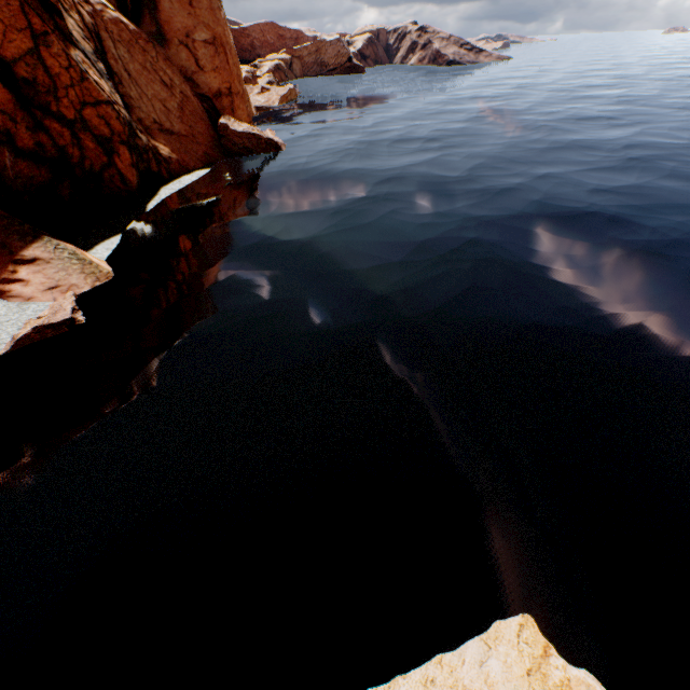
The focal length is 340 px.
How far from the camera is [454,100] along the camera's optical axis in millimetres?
49125

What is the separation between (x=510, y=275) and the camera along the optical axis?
13.8m

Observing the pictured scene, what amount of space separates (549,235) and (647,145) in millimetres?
20727

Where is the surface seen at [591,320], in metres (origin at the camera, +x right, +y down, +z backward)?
(8.15, -0.80, -11.41)

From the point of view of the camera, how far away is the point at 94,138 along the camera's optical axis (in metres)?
19.7

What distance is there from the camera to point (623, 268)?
45.2 ft

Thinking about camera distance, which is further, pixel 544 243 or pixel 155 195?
pixel 155 195

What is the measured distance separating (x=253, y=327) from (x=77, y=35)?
2263 cm

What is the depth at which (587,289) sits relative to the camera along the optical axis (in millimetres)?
12812

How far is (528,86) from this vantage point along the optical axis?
187ft

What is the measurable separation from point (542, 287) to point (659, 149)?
24410 mm

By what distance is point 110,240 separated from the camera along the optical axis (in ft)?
58.3

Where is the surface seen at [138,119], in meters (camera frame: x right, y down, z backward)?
(-14.26, -15.60, -23.83)

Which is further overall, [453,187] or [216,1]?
[216,1]

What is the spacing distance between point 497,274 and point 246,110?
38417 mm

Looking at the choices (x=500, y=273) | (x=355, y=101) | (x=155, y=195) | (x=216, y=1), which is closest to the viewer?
(x=500, y=273)

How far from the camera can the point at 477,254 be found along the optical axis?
49.6ft

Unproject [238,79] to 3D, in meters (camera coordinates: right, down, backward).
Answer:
(-11.31, -28.31, -36.75)

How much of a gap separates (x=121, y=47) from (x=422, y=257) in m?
26.5

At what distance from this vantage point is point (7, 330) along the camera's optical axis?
1222 cm

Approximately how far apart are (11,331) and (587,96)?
65333 mm

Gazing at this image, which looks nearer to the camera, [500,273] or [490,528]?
[490,528]

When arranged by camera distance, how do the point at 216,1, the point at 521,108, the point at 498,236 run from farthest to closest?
the point at 521,108 > the point at 216,1 > the point at 498,236
